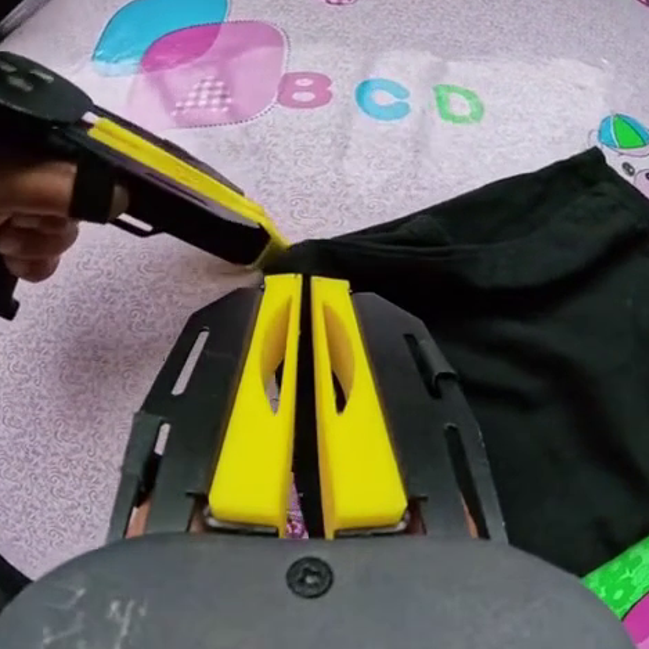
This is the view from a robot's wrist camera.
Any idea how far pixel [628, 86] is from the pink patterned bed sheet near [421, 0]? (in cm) The distance is about 27.2 cm.
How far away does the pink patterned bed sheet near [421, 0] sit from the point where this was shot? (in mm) About 337 mm from the camera.
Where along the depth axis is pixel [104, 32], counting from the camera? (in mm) That's 334 mm.
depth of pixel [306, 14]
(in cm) It's 33.1 cm away.
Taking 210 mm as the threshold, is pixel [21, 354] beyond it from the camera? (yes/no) yes
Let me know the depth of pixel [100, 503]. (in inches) It's 10.1 in away.
